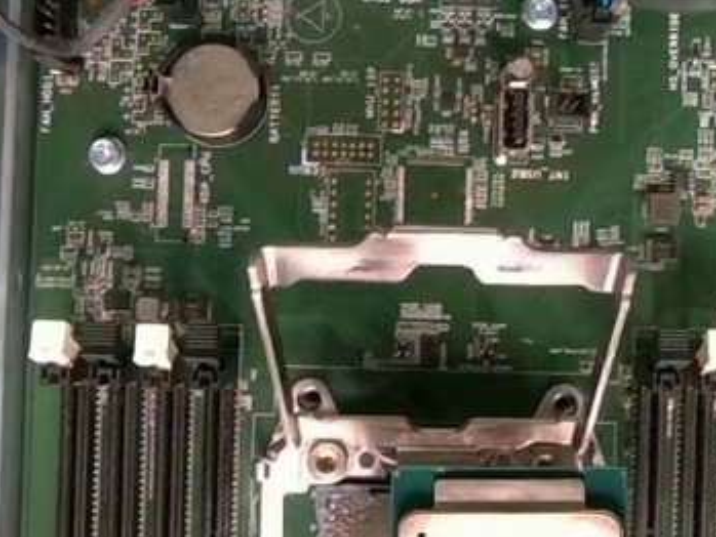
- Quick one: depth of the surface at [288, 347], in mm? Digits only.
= 183
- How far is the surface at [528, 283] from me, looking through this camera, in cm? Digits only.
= 17.8
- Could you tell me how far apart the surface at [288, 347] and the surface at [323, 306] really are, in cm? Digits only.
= 1.2
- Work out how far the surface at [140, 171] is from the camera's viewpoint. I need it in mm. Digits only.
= 187
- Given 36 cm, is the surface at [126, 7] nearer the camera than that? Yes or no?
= yes
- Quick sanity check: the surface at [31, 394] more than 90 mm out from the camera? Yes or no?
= yes
